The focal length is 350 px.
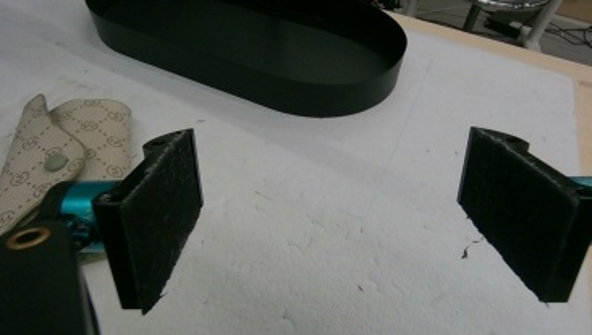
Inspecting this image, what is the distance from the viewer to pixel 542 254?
0.08 m

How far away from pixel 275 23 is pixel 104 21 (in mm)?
156

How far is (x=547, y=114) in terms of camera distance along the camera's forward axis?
28.3 cm

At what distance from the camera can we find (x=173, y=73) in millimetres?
290

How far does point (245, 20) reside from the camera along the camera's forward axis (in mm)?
360

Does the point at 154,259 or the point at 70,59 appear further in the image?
the point at 70,59

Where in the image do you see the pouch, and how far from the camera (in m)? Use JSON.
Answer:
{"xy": [47, 159], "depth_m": 0.178}

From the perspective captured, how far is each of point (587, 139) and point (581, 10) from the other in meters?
2.28

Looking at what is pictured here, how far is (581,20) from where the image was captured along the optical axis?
1.94 meters

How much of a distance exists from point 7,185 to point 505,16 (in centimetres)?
217.0

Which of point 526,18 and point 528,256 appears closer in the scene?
point 528,256

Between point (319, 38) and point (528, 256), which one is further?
point (319, 38)

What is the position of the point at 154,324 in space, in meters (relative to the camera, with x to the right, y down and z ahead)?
(-0.064, 0.071, 0.159)

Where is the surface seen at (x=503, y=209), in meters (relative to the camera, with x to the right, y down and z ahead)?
(0.054, 0.011, 0.090)

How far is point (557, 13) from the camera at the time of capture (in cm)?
197.0

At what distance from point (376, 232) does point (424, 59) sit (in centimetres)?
20.7

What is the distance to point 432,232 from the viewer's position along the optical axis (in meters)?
0.20

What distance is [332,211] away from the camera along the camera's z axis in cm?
20.6
